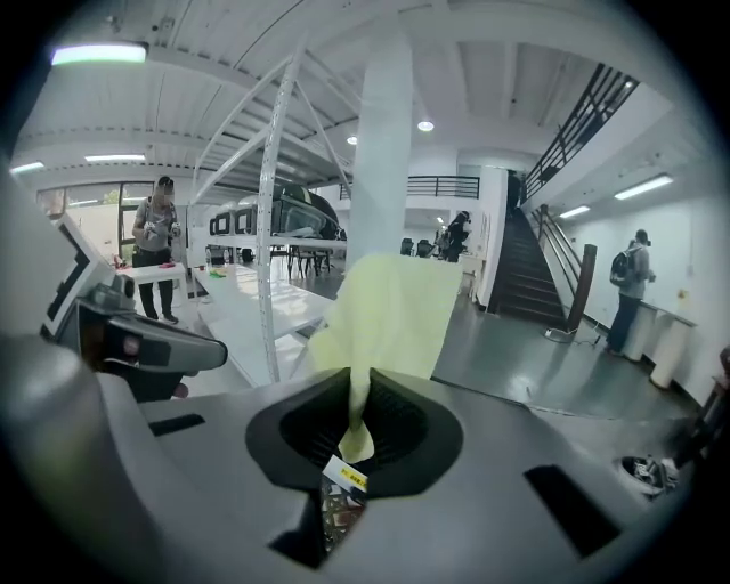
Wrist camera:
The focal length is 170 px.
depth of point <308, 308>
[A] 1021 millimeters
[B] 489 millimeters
[A] 1021 millimeters

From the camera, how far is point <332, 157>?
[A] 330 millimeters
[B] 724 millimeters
[B] 724 millimeters

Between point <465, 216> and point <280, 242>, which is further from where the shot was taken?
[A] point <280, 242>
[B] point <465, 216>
[B] point <465, 216>

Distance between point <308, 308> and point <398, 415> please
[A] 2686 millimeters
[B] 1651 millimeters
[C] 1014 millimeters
[C] 1014 millimeters

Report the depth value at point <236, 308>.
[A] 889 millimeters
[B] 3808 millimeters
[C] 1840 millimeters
[A] 889 millimeters

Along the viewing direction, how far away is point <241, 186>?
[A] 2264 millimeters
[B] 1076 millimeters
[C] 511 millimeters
[B] 1076 millimeters

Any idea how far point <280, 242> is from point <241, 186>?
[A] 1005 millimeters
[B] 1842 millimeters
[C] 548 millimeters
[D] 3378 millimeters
[A] 1005 millimeters

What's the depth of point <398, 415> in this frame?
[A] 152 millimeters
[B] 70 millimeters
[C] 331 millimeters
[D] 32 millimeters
[B] 70 millimeters

